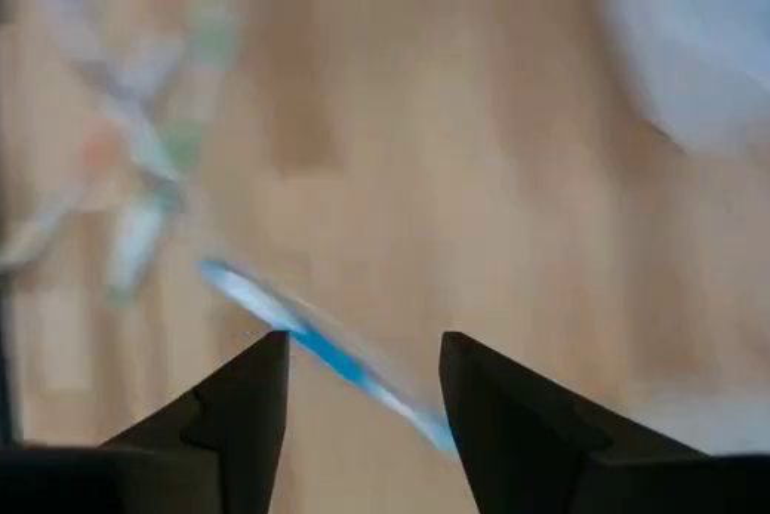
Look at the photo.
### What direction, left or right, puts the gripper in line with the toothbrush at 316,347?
left

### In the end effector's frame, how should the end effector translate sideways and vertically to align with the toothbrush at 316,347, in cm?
left: 1.3 cm and down: 8.0 cm

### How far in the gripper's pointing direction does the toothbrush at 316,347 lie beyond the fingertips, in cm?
14.2 cm

